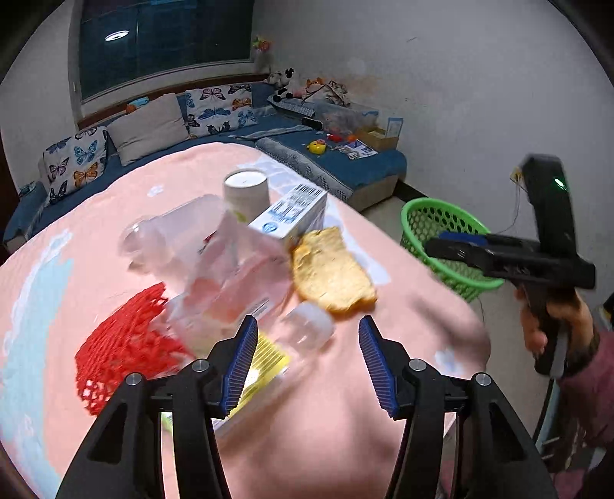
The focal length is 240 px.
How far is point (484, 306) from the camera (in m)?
1.059
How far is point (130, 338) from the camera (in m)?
0.119
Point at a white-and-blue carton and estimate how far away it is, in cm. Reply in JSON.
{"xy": [292, 214], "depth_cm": 24.6}
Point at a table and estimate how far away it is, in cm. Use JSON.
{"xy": [345, 441], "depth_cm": 15.2}
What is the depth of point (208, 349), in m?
0.155
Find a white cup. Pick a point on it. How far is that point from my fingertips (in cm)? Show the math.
Where the fingertips would meet: at (306, 322), depth ~ 13.1 cm
White cup: at (246, 191), depth ~ 24.6 cm
Ahead = object depth - fingertip depth = 24.6 - 13.1 = 11.5 cm
Right of the fingertips ~ -6.6 cm
Down from the fingertips ~ -11.1 cm
Distance = sqrt(ahead**2 + right**2 + down**2) = sqrt(11.5**2 + (-6.6)**2 + (-11.1)**2) = 17.3 cm
